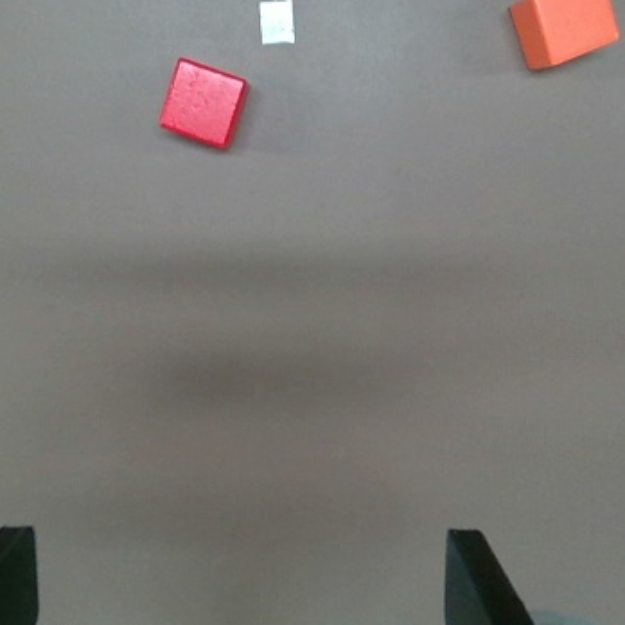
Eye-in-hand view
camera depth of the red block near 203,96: 48.5 cm.
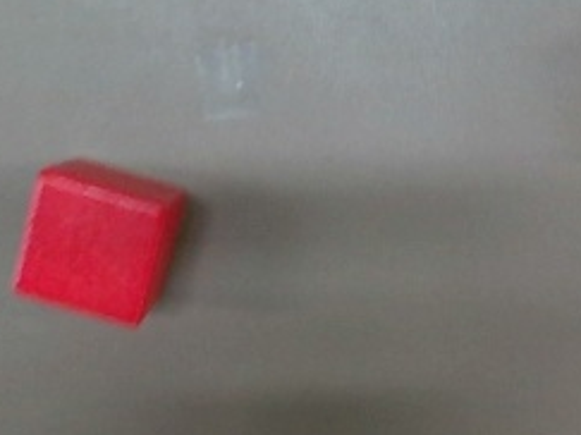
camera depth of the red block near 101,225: 34.5 cm.
